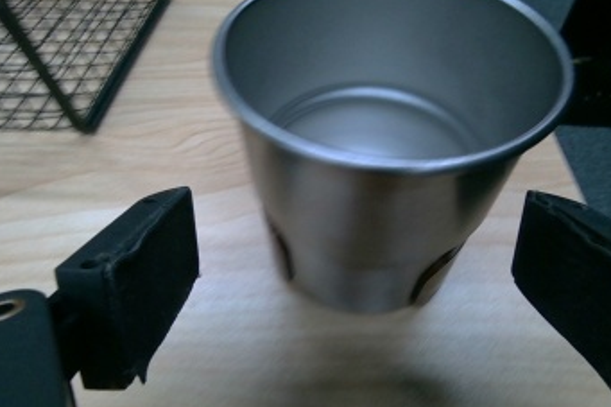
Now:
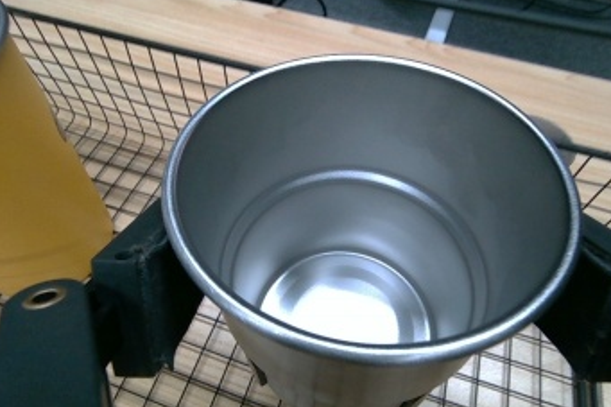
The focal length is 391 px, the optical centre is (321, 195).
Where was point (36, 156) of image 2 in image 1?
out of view
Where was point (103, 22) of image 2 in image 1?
out of view
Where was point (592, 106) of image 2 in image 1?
out of view
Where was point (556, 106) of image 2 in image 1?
out of view
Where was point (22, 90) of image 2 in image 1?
out of view
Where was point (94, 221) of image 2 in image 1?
out of view
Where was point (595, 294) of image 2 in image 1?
on the gripper
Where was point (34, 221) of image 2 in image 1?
out of view
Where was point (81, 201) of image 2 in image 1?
out of view
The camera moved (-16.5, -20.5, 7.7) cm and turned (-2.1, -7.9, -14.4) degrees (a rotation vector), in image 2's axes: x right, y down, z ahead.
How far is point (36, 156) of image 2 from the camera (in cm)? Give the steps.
Same point in image 1: out of view, so can't triangulate
Depth by eye ~ 13.3 cm
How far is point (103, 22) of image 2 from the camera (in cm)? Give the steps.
Same point in image 1: out of view, so can't triangulate
Depth by eye ~ 31.7 cm
